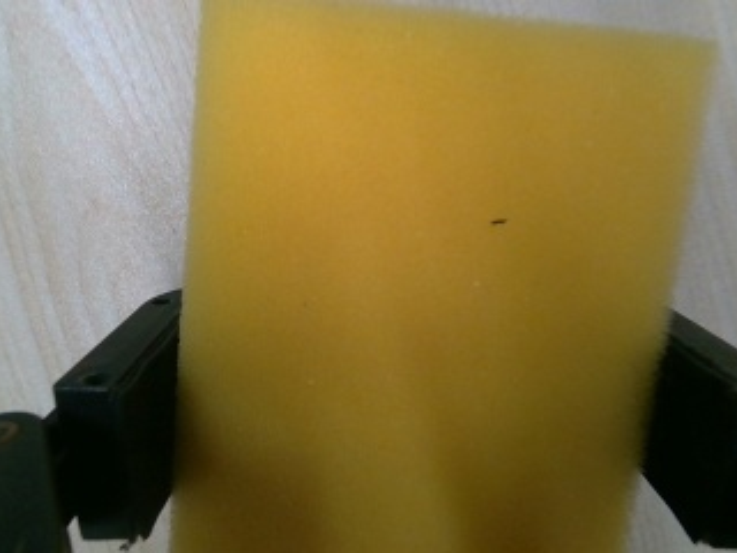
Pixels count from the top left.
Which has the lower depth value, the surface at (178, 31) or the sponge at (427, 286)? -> The sponge at (427, 286), it seems.
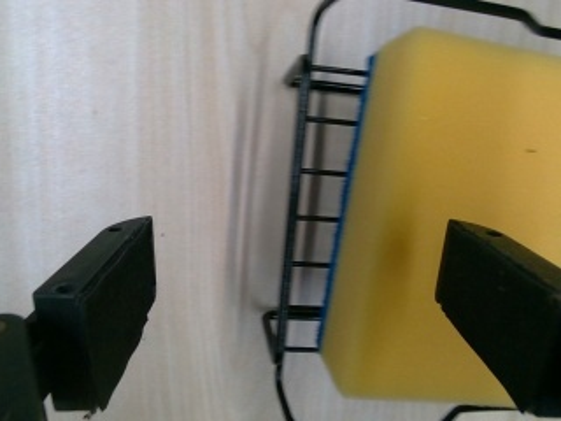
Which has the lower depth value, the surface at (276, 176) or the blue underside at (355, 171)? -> The blue underside at (355, 171), it seems.
